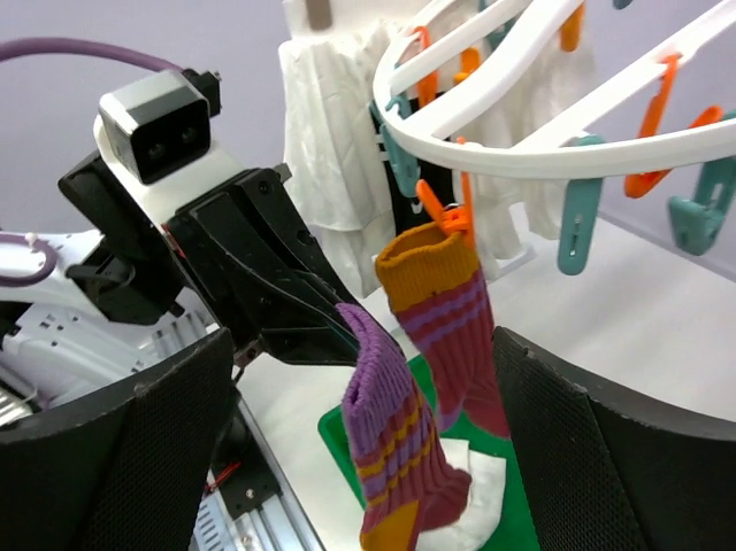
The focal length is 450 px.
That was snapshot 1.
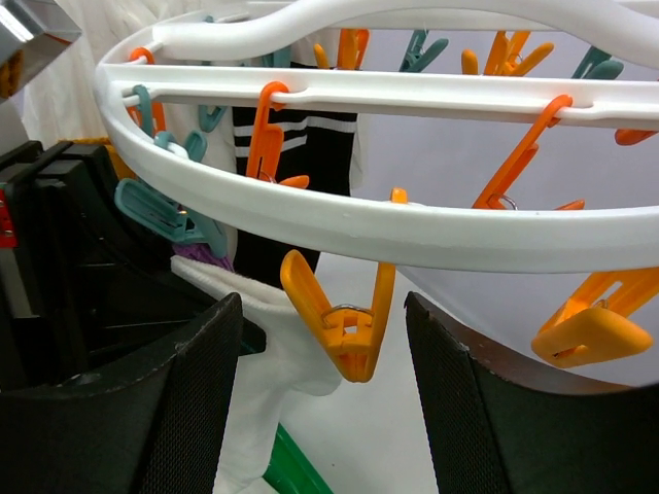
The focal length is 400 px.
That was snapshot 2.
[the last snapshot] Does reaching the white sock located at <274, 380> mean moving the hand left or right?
Left
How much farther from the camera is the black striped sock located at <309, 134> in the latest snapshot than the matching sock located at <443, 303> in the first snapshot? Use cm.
9.6 cm
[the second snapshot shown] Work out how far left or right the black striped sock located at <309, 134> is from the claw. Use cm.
Left 1.3 cm
